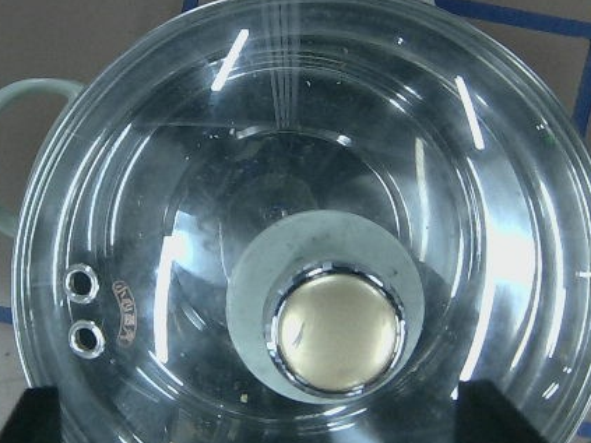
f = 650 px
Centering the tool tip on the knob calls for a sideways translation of 1.1 in to the right.
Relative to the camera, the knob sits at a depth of 8.0 in.
